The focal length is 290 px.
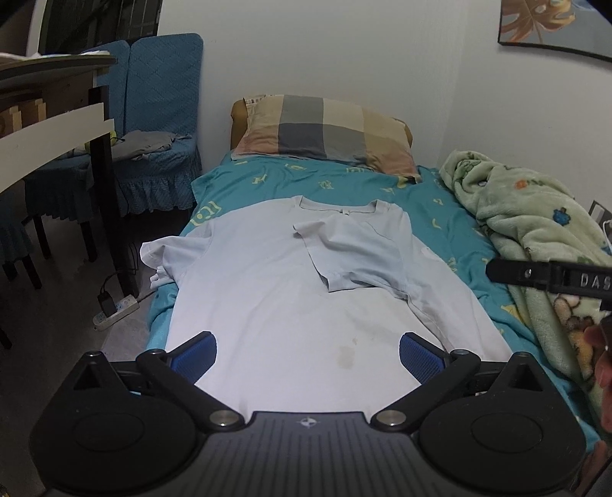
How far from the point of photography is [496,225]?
1.996ft

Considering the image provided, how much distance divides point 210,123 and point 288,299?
1.195 m

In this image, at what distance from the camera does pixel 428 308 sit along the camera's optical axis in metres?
0.362

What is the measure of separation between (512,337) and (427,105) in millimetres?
1351

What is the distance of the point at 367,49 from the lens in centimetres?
105.6

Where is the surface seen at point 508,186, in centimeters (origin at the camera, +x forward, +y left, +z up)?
(61.3, -54.4, 22.1)

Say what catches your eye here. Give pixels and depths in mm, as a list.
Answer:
- bed (451, 226): 714 mm
- shirt (268, 291): 380 mm
- pillow (325, 132): 1006 mm

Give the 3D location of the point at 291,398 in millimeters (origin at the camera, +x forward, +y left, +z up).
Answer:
(258, 17, -128)

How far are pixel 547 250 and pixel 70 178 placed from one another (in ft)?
4.605

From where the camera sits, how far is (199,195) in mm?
770

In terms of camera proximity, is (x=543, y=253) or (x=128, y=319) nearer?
(x=543, y=253)

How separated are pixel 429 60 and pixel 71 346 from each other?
1973mm

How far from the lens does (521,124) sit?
32.51 inches

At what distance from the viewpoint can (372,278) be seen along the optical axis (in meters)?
0.411

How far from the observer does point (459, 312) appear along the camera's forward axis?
1.166ft

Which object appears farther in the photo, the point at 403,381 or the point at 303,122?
the point at 303,122

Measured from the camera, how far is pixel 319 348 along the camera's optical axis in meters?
0.315

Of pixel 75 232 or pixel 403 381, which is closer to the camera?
pixel 403 381
